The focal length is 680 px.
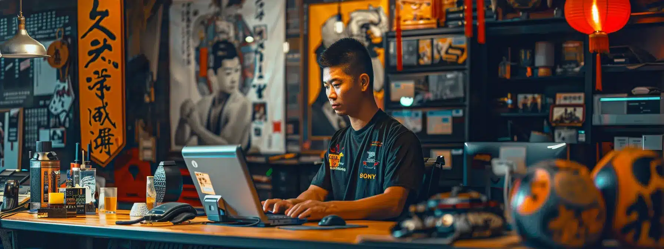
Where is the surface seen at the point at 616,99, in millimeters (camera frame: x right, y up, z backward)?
(2130, 188, -5125)

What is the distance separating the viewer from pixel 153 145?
689 centimetres

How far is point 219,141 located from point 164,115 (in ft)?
2.22

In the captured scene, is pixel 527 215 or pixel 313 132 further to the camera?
pixel 313 132

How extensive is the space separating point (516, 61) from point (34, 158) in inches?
154

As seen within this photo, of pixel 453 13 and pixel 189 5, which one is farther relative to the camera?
pixel 189 5

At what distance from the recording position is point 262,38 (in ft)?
21.0

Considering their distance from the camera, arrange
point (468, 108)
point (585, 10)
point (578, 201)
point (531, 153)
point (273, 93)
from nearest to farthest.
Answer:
point (578, 201)
point (531, 153)
point (585, 10)
point (468, 108)
point (273, 93)

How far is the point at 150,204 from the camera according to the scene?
281cm

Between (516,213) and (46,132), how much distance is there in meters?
6.70

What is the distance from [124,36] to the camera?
21.6ft

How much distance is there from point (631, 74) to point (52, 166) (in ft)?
14.3

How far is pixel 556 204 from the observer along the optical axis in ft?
5.05

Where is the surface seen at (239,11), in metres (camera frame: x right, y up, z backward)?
(-0.88, 1.07, -6.50)

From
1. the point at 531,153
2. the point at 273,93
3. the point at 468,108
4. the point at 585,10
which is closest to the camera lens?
the point at 531,153

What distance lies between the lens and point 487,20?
540 centimetres

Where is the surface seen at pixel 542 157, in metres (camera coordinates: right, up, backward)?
(0.81, -0.13, -2.64)

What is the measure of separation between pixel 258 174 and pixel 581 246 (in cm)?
497

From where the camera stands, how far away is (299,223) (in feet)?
7.50

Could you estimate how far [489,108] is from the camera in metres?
5.61

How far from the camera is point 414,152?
2.64 metres

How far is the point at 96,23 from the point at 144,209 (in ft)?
14.2

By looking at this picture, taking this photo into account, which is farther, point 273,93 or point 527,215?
point 273,93
